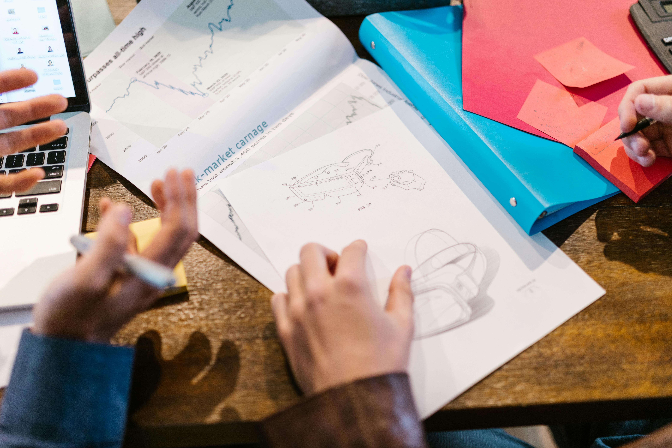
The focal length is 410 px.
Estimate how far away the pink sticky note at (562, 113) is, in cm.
56.9
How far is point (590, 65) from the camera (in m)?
0.612
